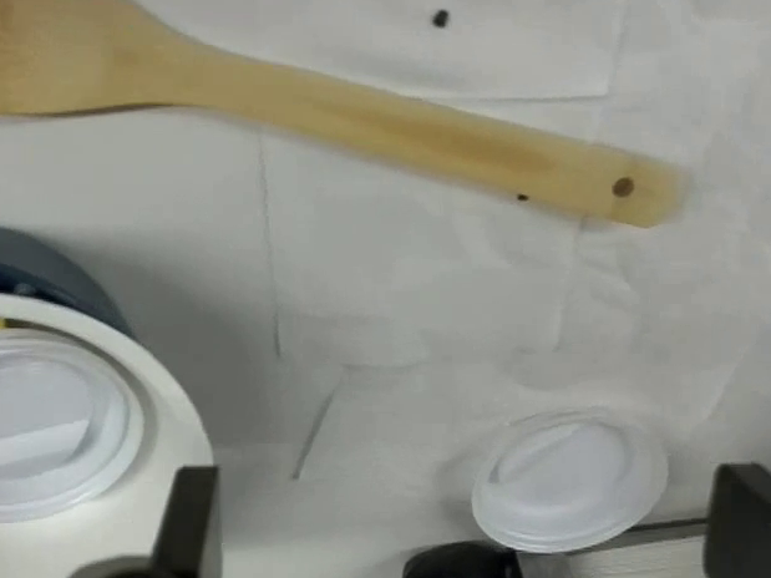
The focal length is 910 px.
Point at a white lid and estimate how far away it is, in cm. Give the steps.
Position in the image: (572, 477)
Edges: (472, 492), (667, 471)
Apparent size = √((667 - 472)² + (492 - 471)²) = 196 px
True size ≈ 9.7 cm
Depth = focal length · true size / apparent size = 910 · 9.7 / 196 = 45.0 cm
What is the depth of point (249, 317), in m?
0.387
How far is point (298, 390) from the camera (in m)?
0.415
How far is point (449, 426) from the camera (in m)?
0.433
